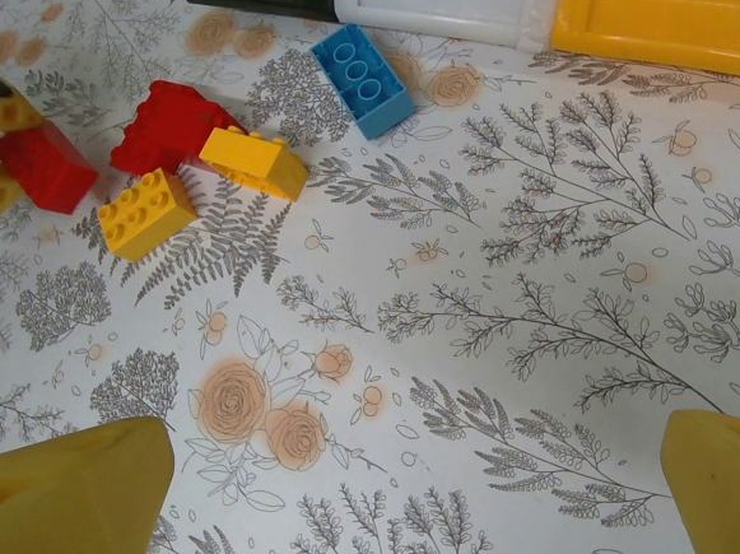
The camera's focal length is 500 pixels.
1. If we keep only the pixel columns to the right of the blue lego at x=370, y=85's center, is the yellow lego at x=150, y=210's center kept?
no
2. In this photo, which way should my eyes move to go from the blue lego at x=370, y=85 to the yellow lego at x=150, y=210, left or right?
left
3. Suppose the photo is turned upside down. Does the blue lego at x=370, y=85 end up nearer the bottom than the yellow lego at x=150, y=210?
yes
